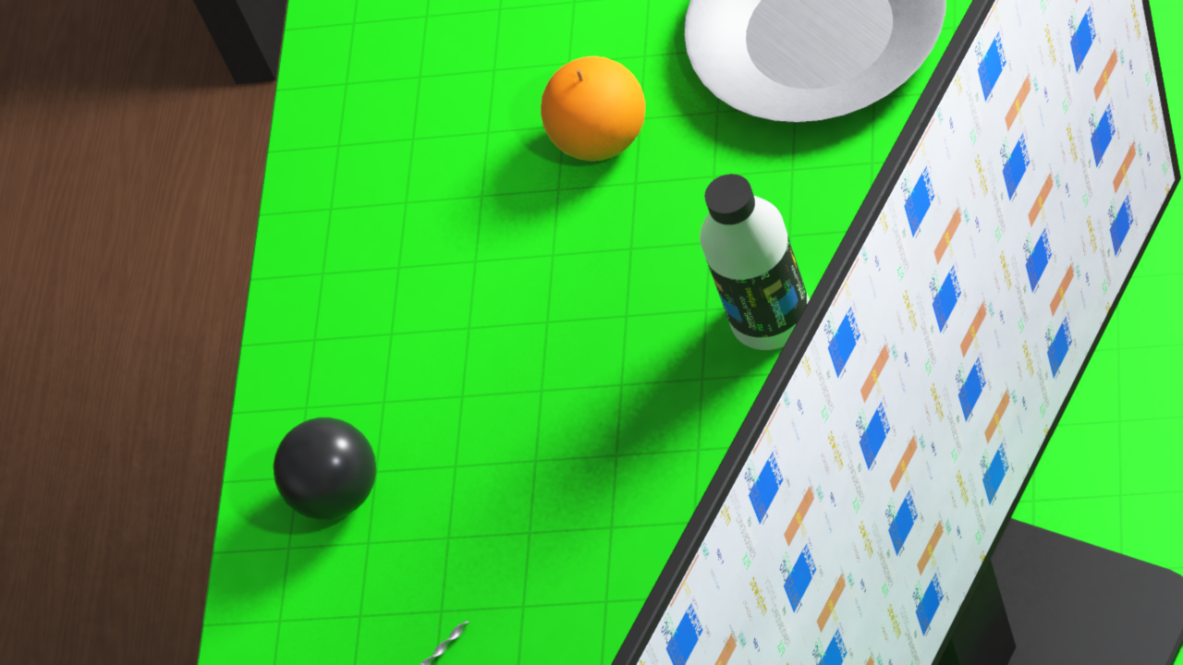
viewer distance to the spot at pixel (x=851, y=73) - 8.4ft
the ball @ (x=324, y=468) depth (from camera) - 7.9ft
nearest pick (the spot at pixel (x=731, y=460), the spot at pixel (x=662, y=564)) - The spot at pixel (x=731, y=460)
